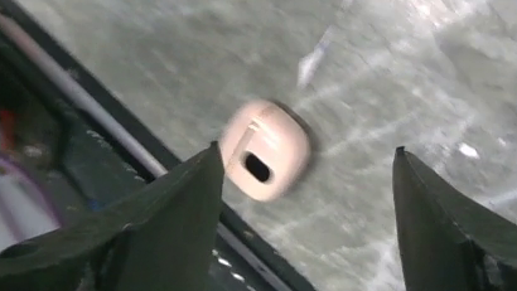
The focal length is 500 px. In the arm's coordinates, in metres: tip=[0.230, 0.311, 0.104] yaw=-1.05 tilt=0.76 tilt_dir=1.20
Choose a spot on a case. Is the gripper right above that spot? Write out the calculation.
Case: pixel (278, 137)
Where the gripper would land: (419, 88)
Gap right in the image ≈ -0.065 m
Gap up in the image ≈ -0.031 m
Image right, in the arm's axes = (cos(yaw), sin(yaw)) = (cos(-1.05), sin(-1.05)) = (0.498, -0.867)
Image up, in the arm's axes = (-sin(yaw), cos(yaw)) = (0.867, 0.498)
Move = gap right * image right + gap up * image up = -0.065 * (0.498, -0.867) + (-0.031) * (0.867, 0.498) = (-0.059, 0.041) m
New position = tip + move = (0.230, 0.311) + (-0.059, 0.041) = (0.171, 0.352) m
Length of the move = sqrt((-0.059)^2 + 0.041^2) = 0.072 m
Lined up (within 0.02 m)? 0.072 >= 0.02, so no
